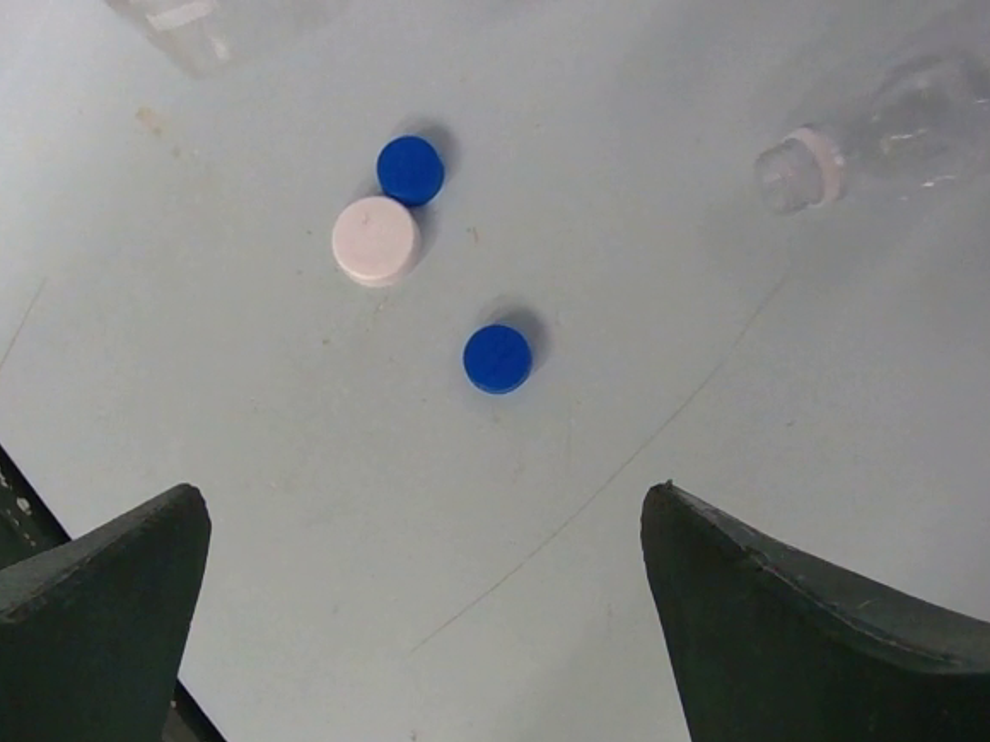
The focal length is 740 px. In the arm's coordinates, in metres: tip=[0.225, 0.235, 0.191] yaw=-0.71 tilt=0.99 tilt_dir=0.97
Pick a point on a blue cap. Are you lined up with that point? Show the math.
Blue cap: pixel (410, 162)
Spot straight below the gripper: (493, 489)
Error right in the image ≈ -0.034 m
Error up in the image ≈ 0.149 m
Image right, in the arm's axes = (cos(yaw), sin(yaw)) = (cos(-0.71), sin(-0.71)) = (0.758, -0.652)
Image up, in the arm's axes = (-sin(yaw), cos(yaw)) = (0.652, 0.758)
Move = error right * image right + error up * image up = -0.034 * (0.758, -0.652) + 0.149 * (0.652, 0.758) = (0.071, 0.135) m
Goal = tip + move = (0.225, 0.235) + (0.071, 0.135) = (0.296, 0.370) m
Distance to move = sqrt(0.071^2 + 0.135^2) = 0.153 m
Lined up (within 0.02 m)? 0.153 >= 0.02, so no
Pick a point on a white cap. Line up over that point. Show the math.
White cap: pixel (374, 231)
Spot straight below the gripper: (493, 489)
Error right in the image ≈ -0.051 m
Error up in the image ≈ 0.118 m
Image right, in the arm's axes = (cos(yaw), sin(yaw)) = (cos(-0.71), sin(-0.71)) = (0.758, -0.652)
Image up, in the arm's axes = (-sin(yaw), cos(yaw)) = (0.652, 0.758)
Move = error right * image right + error up * image up = -0.051 * (0.758, -0.652) + 0.118 * (0.652, 0.758) = (0.038, 0.123) m
Goal = tip + move = (0.225, 0.235) + (0.038, 0.123) = (0.263, 0.358) m
Distance to move = sqrt(0.038^2 + 0.123^2) = 0.129 m
Already lined up (within 0.02 m)? 0.129 >= 0.02, so no
